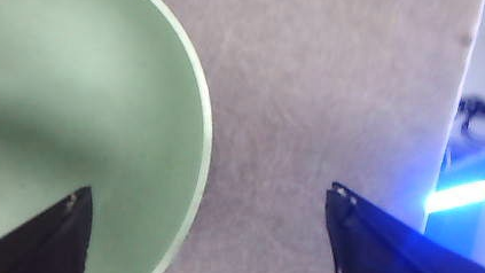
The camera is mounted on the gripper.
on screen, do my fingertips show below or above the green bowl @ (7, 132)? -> below
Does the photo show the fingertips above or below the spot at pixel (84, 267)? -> above
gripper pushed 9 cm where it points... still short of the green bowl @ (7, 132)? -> yes
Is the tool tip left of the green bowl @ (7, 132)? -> no
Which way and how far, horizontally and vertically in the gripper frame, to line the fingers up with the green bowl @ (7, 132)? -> 10.3 cm left; 3.8 cm down
